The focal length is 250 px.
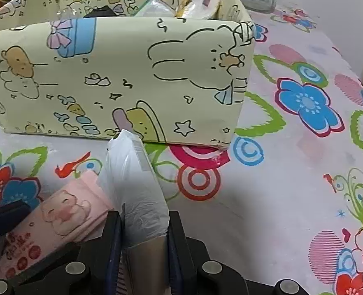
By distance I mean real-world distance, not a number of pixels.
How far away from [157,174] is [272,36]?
28.7 centimetres

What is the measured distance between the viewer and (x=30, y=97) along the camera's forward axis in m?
0.149

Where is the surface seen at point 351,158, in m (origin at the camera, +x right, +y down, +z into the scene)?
(0.157, 0.009, 0.193)

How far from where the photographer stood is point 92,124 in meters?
0.169

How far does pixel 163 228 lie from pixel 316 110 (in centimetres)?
20.6

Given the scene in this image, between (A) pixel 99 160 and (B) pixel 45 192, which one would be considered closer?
(B) pixel 45 192

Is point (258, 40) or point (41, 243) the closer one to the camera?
point (41, 243)

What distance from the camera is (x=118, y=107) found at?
0.155 meters

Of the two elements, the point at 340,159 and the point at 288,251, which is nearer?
the point at 288,251

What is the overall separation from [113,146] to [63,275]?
0.237 ft

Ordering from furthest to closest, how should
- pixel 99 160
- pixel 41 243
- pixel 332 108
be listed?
pixel 332 108 > pixel 99 160 > pixel 41 243

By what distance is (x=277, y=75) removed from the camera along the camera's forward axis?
0.858ft

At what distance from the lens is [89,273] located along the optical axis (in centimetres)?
7.1

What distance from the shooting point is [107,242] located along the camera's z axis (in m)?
0.089

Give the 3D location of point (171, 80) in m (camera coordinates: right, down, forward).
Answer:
(-0.005, -0.037, 0.139)

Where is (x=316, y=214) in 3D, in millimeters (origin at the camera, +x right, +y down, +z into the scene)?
(98, 45, 158)

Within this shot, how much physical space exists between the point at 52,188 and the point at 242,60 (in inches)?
5.76

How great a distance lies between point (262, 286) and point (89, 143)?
15.7 cm

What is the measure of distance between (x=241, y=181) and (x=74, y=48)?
0.441 feet

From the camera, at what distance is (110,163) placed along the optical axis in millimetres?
124

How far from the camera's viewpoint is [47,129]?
6.91 inches

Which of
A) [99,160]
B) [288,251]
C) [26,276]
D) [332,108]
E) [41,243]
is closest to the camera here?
[26,276]

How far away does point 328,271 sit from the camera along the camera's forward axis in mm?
131
